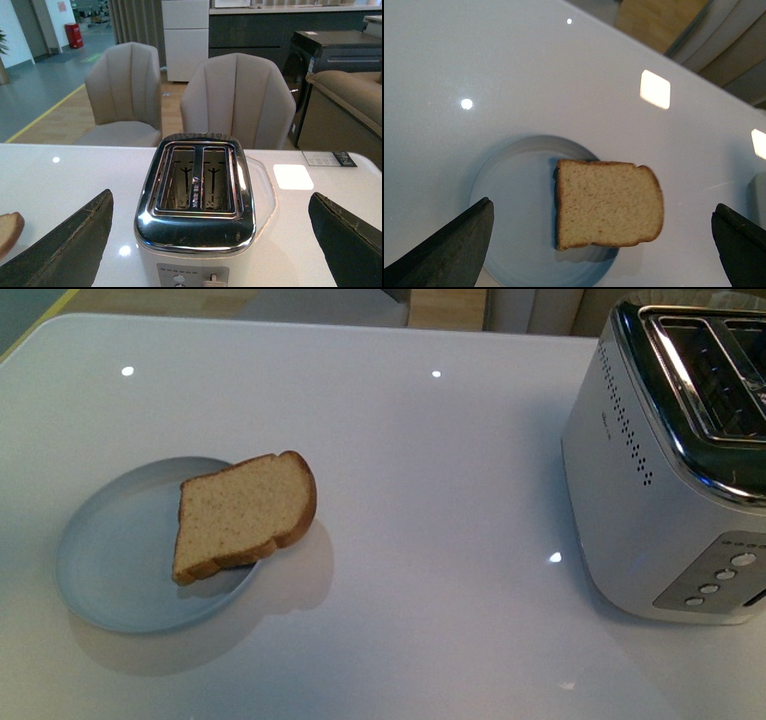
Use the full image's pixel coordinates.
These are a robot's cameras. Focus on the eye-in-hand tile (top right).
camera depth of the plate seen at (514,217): 32.1cm
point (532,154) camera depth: 36.7cm
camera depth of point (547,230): 33.1cm
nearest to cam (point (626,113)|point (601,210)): Point (601,210)
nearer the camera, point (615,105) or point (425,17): Point (425,17)
